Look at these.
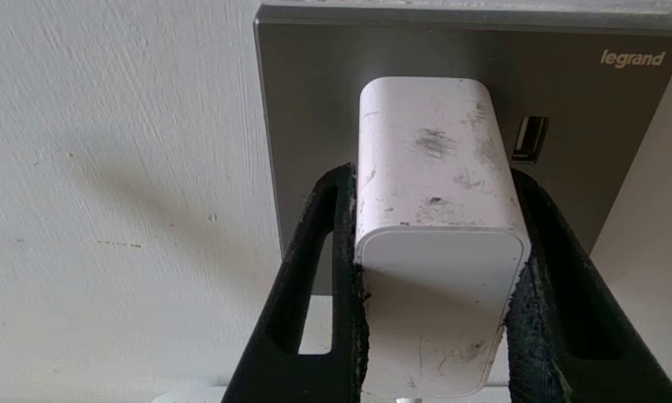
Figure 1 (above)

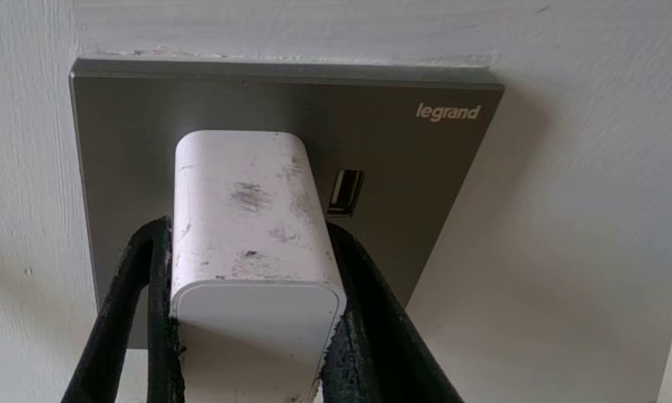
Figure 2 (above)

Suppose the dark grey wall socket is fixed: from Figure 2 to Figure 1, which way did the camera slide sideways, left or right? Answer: left
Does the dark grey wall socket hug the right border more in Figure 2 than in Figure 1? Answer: no
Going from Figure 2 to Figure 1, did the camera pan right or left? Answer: left
